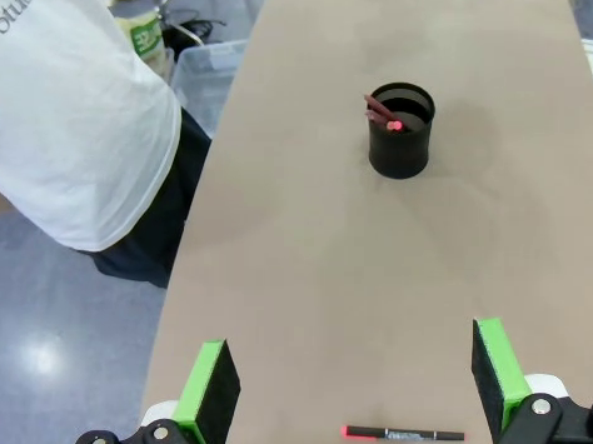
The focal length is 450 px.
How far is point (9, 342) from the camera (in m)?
1.48
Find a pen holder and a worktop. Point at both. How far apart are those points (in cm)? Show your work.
Pen holder: pixel (399, 151), depth ~ 54.6 cm
Worktop: pixel (444, 282), depth ~ 53.0 cm
Gap across the image ~ 16.5 cm
Depth gap = 54.6 - 53.0 = 1.6 cm
Total distance = sqrt(gap across the image**2 + depth gap**2) = sqrt(16.5**2 + 1.6**2) = 16.6 cm
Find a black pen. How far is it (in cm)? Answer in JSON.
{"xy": [402, 433], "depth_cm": 44.3}
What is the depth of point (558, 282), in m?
0.52
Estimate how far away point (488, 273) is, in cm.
53.0
